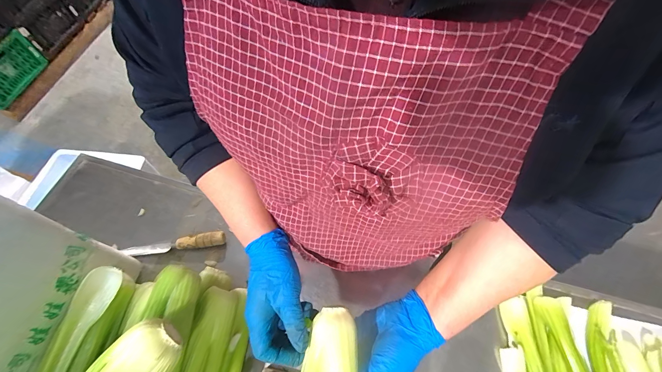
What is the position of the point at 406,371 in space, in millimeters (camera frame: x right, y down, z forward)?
(83, 203, 319)

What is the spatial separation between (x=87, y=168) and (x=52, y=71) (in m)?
2.084

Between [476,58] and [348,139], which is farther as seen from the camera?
[348,139]

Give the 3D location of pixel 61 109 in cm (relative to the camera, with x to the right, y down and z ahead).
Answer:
(-165.4, -47.3, 179.1)

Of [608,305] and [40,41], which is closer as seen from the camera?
[608,305]

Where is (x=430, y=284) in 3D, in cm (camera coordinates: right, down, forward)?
(11.9, 11.8, 35.0)

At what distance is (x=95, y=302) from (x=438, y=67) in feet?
1.484

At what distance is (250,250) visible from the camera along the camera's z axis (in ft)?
1.126

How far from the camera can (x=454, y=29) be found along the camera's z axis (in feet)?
0.460

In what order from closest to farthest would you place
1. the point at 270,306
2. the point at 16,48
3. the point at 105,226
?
the point at 270,306 → the point at 105,226 → the point at 16,48

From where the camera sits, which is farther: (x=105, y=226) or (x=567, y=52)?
(x=105, y=226)

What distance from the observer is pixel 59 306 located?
0.367m

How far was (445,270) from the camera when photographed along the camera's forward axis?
342mm

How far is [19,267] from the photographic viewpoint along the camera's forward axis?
314 mm

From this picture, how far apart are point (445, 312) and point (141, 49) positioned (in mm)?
411

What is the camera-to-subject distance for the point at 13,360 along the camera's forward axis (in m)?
0.321

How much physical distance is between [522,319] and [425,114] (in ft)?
1.574

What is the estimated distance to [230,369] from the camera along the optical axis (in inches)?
16.57

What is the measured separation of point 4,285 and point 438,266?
0.471 m

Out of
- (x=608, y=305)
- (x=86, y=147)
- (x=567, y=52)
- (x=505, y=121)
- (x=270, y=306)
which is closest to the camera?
(x=567, y=52)

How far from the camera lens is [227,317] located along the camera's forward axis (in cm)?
44.1

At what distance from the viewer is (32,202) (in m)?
1.006

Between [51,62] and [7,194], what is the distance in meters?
1.570
